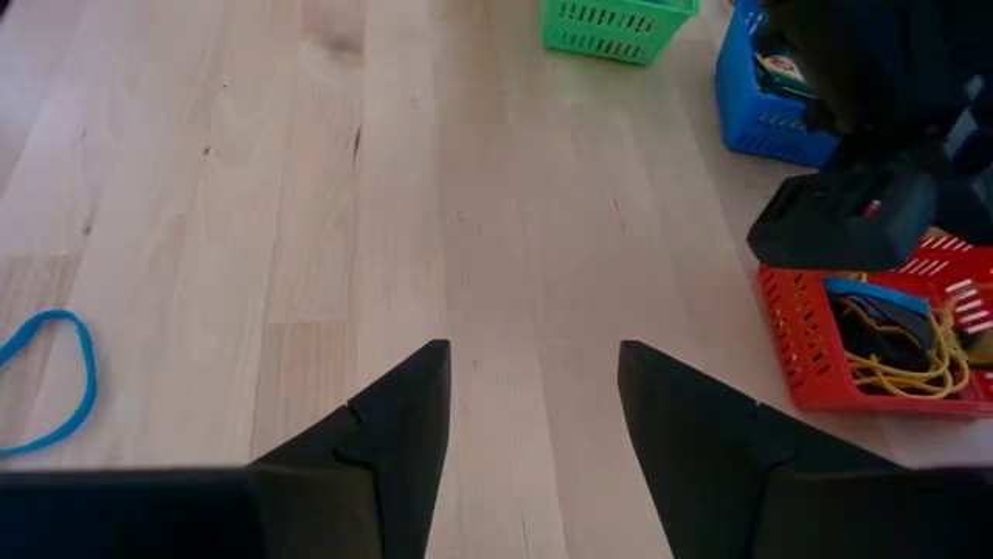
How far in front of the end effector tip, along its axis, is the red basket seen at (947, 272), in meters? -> 0.203 meters
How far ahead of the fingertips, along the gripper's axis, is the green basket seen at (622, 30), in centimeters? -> 30.8 centimeters
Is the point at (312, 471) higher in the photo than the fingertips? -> No
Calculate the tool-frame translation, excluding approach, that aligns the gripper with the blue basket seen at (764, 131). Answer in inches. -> Right by 6.8 inches / up by 1.1 inches
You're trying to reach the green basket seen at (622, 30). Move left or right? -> Right
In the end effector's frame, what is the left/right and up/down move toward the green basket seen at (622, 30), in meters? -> Right by 0.082 meters / up by 0.095 meters
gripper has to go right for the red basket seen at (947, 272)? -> Yes
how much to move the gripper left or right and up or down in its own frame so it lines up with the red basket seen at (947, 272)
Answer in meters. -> Right by 0.277 meters / down by 0.054 meters
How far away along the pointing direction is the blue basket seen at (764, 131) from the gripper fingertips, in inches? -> 10.1 inches
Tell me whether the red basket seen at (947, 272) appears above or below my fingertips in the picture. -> Above
